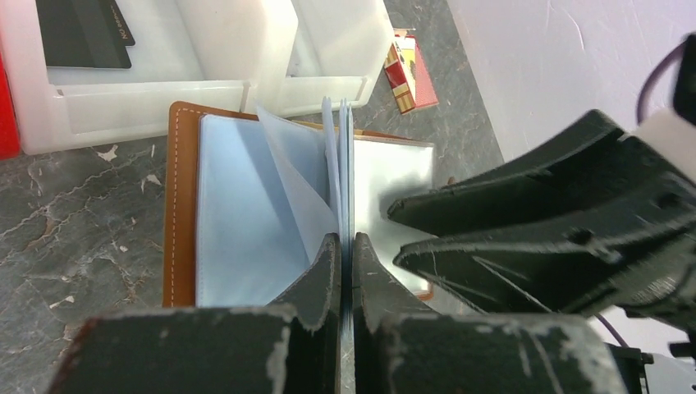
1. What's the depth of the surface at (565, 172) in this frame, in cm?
18.7 cm
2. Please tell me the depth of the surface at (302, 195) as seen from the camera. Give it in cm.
14.0 cm
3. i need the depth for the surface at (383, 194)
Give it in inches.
8.0 in
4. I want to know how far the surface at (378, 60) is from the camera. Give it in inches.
11.7 in
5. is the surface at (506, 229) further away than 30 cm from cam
nope
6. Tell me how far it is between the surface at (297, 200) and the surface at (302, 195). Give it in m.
0.003 m
